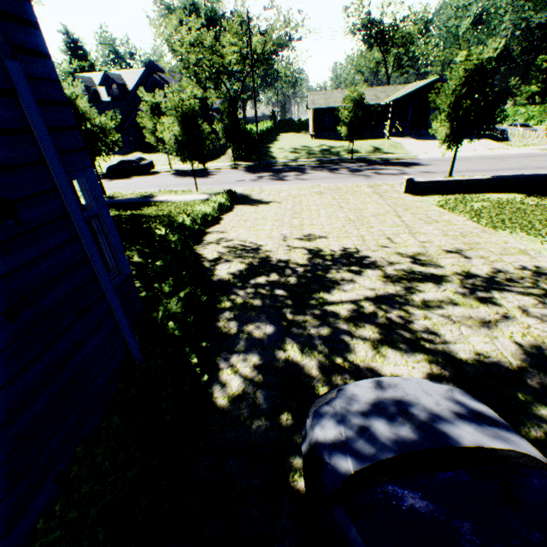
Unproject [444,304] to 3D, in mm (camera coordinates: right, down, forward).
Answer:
(3448, 631, 5531)

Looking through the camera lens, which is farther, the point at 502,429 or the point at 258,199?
the point at 258,199

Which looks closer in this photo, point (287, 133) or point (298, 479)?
point (298, 479)

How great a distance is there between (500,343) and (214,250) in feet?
23.3

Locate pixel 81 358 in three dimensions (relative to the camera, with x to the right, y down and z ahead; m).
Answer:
(-1.92, 0.85, 2.74)

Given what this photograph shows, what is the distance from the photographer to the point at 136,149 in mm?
43219

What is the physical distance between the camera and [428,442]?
2.28 m

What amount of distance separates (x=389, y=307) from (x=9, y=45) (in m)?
6.11

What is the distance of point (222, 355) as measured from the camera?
4.71m

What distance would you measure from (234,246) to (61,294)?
6381 millimetres

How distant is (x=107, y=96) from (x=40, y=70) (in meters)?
52.4

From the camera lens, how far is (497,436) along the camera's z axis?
229 cm

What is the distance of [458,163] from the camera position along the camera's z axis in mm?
23172

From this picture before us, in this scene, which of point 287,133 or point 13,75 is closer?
point 13,75

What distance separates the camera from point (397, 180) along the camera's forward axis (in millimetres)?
19172

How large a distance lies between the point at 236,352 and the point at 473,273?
5.82 meters

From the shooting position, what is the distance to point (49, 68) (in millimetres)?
3018

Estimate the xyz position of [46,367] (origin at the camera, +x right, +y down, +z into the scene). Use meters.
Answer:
(-1.96, 0.81, 2.36)

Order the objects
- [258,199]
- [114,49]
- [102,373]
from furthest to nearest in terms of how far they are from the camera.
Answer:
[114,49] > [258,199] > [102,373]

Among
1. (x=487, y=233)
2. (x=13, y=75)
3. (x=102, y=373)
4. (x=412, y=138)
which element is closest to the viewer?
(x=13, y=75)

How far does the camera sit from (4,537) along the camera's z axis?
6.60ft

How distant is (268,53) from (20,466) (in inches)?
1524

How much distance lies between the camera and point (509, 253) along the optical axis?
23.6ft
